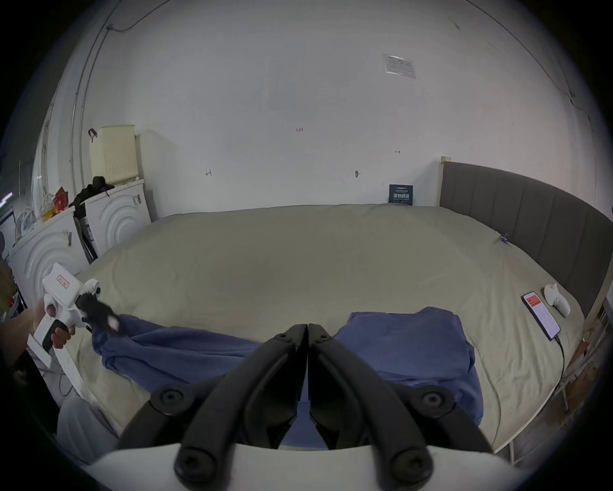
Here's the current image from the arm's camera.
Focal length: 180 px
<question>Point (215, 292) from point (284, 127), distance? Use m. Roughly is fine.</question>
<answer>about 0.99m</answer>
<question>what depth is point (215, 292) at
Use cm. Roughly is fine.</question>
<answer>about 36cm</answer>
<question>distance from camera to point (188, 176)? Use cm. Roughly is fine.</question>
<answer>about 107cm</answer>
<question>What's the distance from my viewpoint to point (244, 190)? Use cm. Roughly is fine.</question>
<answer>about 111cm</answer>
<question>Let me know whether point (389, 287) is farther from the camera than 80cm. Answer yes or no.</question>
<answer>no</answer>
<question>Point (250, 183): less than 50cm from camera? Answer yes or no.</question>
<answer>no</answer>
